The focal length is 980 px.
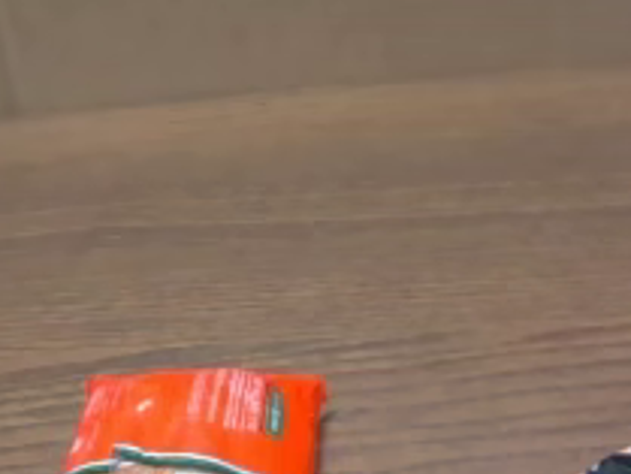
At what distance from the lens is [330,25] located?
608 mm

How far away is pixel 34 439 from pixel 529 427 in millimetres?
177

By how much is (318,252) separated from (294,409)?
0.141 m

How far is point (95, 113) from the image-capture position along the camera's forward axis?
617 millimetres

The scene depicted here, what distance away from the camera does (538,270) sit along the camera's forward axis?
0.446 m

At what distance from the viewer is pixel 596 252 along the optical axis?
459 mm

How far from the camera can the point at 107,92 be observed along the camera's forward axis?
623 mm

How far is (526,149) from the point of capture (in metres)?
0.542

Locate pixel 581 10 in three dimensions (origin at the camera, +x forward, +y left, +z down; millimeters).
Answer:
(610, -153, -135)

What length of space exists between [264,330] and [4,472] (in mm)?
122

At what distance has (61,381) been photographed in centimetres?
39.4

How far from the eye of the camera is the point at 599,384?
0.384 m

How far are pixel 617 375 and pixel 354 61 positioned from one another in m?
0.292

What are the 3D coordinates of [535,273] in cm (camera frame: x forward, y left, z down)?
(44.7, -9.0, 1.4)

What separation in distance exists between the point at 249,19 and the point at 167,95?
0.073 m

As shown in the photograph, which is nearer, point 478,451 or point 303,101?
point 478,451

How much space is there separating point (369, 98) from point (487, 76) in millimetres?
74

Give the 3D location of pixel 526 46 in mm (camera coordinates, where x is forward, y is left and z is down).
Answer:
(621, -124, -116)

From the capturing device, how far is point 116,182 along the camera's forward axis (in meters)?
0.537
